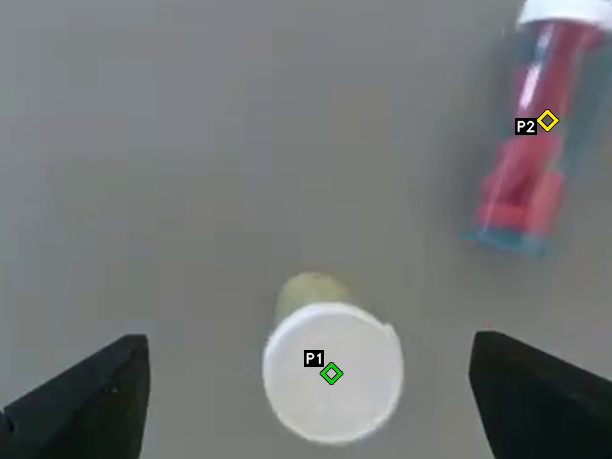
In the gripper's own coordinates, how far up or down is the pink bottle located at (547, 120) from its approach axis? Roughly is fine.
Up by 4cm

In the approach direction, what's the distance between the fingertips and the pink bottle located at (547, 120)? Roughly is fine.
About 5cm

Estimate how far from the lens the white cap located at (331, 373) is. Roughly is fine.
About 10cm

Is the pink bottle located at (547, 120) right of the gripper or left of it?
Right

